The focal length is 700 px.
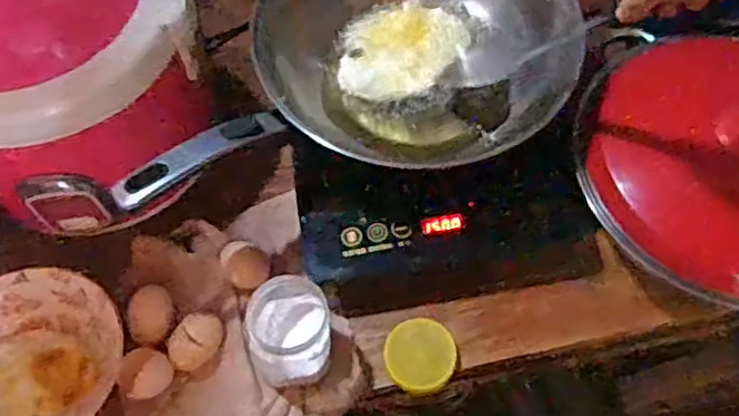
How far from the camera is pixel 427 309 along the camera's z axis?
699 mm

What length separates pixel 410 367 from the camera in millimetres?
675

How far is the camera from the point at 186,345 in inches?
26.93

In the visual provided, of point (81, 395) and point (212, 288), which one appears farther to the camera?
point (212, 288)

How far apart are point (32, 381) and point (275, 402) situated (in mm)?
231

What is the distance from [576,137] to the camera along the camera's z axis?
2.247 ft

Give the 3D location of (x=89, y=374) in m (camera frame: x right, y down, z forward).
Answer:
(-0.252, 0.150, 0.669)

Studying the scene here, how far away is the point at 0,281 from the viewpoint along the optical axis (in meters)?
0.71

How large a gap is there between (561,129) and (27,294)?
54.8 cm

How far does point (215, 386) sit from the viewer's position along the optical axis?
689 mm

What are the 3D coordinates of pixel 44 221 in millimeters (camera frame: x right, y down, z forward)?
(-308, 12, 699)

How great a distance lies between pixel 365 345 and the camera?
706 mm

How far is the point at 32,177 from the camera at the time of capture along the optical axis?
66.8cm

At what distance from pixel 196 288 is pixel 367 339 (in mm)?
187

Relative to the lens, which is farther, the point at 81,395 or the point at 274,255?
the point at 274,255

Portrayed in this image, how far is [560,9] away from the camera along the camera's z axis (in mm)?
724

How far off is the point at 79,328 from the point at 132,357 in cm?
7.9

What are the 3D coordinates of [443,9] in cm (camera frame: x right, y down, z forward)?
(8.5, -22.9, 79.7)

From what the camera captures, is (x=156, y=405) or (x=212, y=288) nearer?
(x=156, y=405)

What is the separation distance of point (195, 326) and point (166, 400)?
2.89 inches

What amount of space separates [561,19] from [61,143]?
0.50 metres
